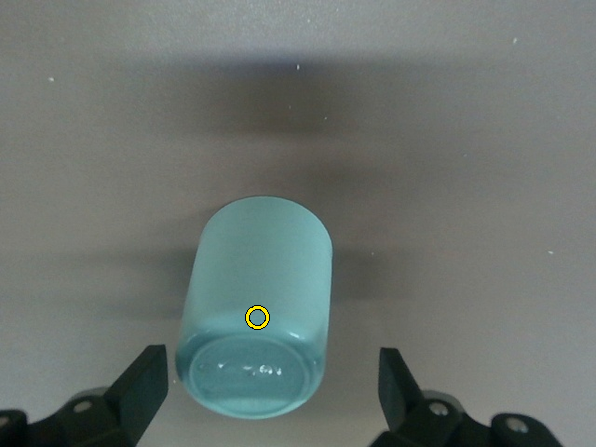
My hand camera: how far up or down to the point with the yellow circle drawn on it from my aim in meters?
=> Up: 0.033 meters
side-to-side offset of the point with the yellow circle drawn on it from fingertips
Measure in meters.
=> Left: 0.004 meters
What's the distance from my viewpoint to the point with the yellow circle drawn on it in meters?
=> 0.121 meters
